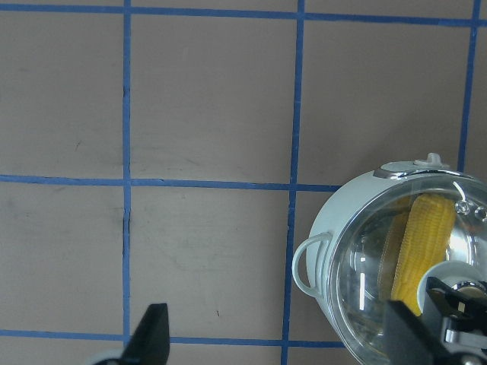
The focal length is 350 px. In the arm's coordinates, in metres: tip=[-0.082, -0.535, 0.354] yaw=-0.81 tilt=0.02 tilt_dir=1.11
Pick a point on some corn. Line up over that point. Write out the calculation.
Corn: at (431, 216)
Spot straight below the gripper: (256, 202)
Offset right in the image ≈ 0.208 m
Offset up in the image ≈ -0.006 m
Image right, in the arm's axes = (cos(yaw), sin(yaw)) = (cos(-0.81), sin(-0.81)) = (0.689, -0.724)
Image up, in the arm's axes = (-sin(yaw), cos(yaw)) = (0.724, 0.689)
Move = offset right × image right + offset up × image up = 0.208 × (0.689, -0.724) + (-0.006) × (0.724, 0.689) = (0.139, -0.155) m
Target = tip + move = (-0.082, -0.535) + (0.139, -0.155) = (0.057, -0.690) m
Length of the move = √(0.139² + (-0.155)²) = 0.208 m
Lined up already (within 0.02 m)? 0.208 ≥ 0.02, so no
